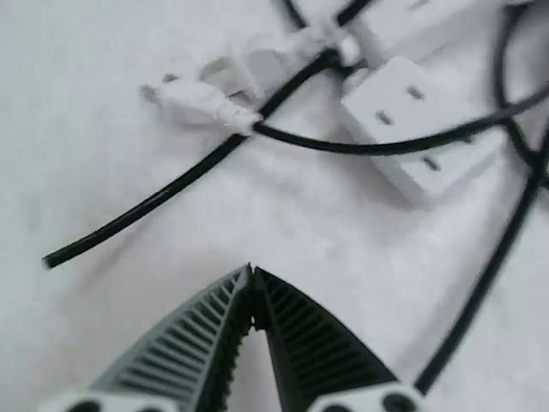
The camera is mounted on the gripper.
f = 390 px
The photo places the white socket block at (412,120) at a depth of 123 mm.
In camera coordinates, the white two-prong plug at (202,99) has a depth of 138 mm.
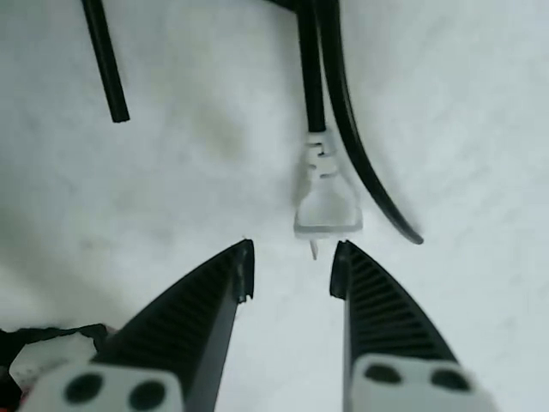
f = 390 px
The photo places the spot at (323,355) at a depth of 198 mm.
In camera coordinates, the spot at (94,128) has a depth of 137 mm.
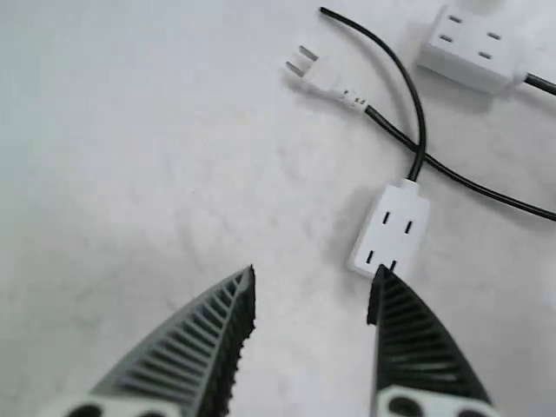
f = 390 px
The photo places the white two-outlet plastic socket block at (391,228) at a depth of 189 mm.
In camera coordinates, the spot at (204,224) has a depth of 208 mm.
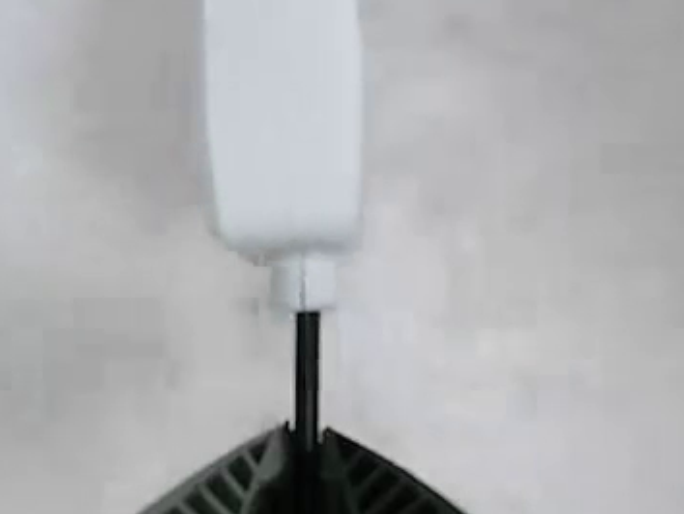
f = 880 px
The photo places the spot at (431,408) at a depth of 164 mm.
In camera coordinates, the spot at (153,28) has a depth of 124 mm.
